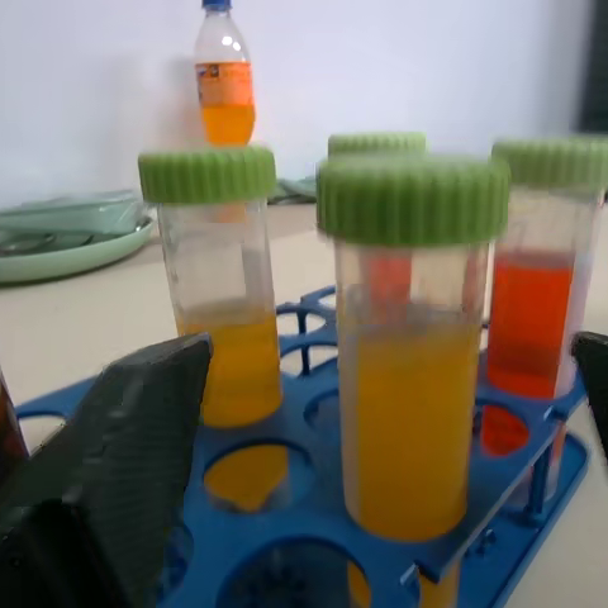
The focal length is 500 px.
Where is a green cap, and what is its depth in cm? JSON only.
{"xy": [209, 176], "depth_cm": 11.7}
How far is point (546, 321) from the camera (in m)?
0.14
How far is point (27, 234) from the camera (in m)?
0.41
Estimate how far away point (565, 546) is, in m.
0.15
